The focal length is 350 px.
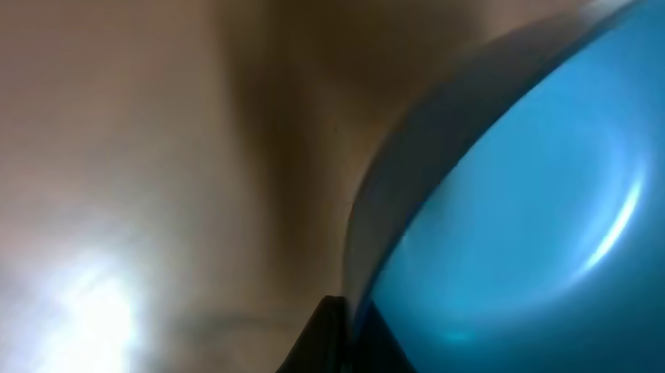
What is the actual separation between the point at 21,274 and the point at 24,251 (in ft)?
0.049

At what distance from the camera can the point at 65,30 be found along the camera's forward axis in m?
0.223

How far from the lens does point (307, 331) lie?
71 millimetres

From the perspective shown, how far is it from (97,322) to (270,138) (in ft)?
0.590

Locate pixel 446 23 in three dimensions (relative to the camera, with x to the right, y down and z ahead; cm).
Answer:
(11.1, -15.9, 33.8)

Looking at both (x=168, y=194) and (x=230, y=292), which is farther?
(x=230, y=292)

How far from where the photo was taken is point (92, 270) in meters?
0.240

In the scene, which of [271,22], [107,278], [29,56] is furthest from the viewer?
[271,22]

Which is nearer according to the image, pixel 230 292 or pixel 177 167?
pixel 177 167

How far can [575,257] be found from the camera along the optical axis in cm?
15.4

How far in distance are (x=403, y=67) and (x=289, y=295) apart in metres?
0.229

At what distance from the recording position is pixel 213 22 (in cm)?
25.6

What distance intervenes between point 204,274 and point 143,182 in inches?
3.22

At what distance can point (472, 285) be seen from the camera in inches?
6.06

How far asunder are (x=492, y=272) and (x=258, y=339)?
213 mm

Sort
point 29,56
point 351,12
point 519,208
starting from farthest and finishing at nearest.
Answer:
point 351,12, point 29,56, point 519,208

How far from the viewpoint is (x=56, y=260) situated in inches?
9.14

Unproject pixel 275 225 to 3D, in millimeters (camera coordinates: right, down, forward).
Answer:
(-46, 32, 289)

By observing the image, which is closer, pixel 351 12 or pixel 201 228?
pixel 201 228

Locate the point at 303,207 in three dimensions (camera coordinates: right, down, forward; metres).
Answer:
(-0.024, 0.018, 0.298)

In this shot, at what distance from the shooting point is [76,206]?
23.4cm

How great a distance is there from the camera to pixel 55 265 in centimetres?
23.2

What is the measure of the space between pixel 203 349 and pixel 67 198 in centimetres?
14.8
